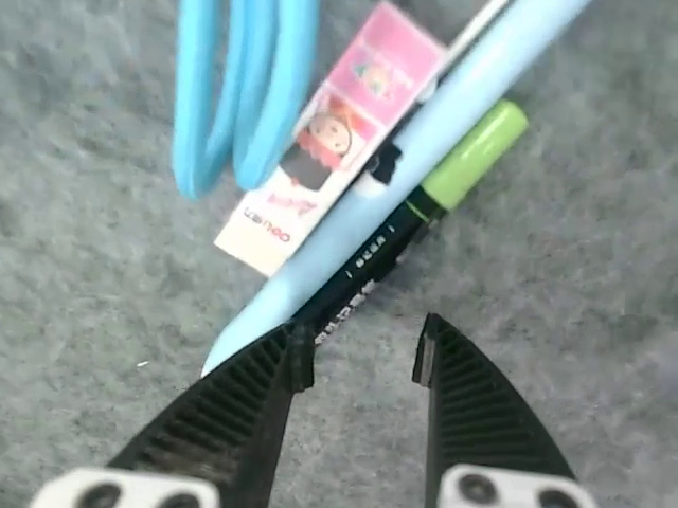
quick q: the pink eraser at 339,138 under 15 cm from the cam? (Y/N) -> Y.
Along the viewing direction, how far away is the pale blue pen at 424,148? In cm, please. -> 10.0
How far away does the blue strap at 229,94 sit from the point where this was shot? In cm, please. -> 9.6
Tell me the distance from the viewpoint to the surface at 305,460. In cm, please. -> 15.0
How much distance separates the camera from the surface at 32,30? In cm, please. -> 10.0
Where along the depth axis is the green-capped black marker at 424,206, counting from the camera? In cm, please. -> 10.4
